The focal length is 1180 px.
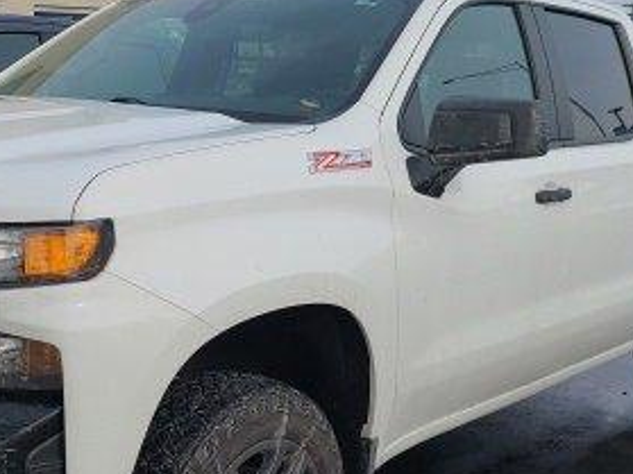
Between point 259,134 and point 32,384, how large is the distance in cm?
96

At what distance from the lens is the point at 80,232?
8.04 feet

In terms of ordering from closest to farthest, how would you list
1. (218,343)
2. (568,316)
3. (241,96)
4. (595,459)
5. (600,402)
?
(218,343), (241,96), (568,316), (595,459), (600,402)

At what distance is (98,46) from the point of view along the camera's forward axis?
4250 millimetres

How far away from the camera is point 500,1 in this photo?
165 inches

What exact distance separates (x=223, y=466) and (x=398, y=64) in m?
1.34

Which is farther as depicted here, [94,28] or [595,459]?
[595,459]

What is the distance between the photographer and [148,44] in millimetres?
4101

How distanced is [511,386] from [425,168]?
105 cm

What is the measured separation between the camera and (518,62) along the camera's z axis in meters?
4.26

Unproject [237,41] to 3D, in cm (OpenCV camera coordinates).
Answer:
(-26, -64, 388)

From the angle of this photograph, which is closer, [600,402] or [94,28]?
[94,28]

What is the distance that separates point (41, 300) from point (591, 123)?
2778 mm

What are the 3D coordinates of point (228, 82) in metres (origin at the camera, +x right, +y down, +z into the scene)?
(-0.28, -0.48, 3.72)

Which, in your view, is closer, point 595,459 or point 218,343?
point 218,343

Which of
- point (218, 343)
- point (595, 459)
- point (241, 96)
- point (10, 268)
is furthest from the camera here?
point (595, 459)

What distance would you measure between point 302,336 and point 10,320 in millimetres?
1062

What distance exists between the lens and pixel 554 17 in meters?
4.57

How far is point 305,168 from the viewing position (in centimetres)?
305

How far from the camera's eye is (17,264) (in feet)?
7.94

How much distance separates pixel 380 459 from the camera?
3.49 metres

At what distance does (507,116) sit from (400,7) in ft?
2.07

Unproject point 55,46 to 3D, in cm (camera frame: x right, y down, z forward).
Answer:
(-99, -72, 443)
